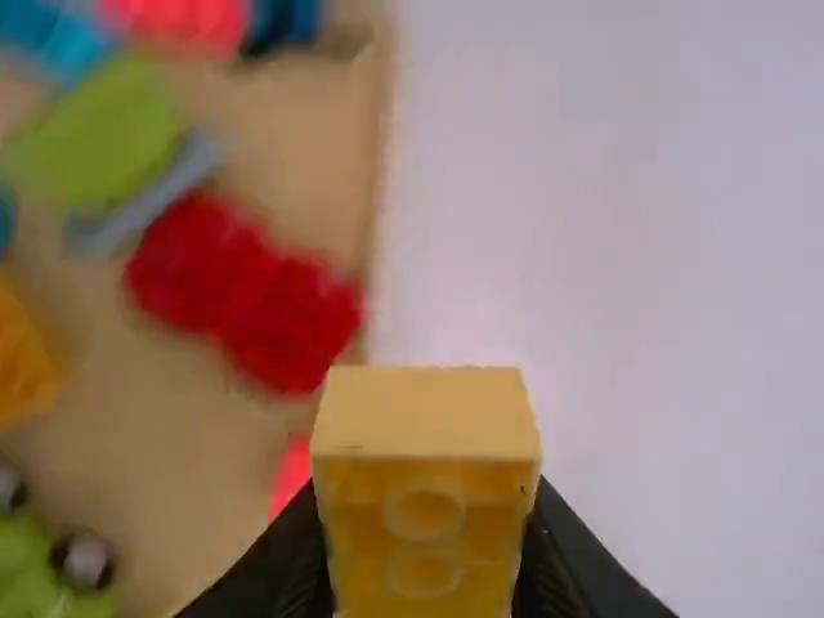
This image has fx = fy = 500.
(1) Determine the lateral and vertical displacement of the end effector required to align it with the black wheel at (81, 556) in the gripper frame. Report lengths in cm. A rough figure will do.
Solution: Left 15 cm, down 12 cm
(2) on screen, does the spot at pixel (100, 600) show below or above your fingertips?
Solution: Below
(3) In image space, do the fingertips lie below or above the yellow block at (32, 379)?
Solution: Below
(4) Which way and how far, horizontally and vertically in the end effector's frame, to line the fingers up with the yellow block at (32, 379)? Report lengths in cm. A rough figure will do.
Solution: Left 16 cm, down 4 cm
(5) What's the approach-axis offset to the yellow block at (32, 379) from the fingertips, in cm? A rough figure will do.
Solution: Approximately 10 cm
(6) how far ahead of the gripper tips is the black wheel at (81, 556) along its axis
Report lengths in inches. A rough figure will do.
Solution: Approximately 3 in
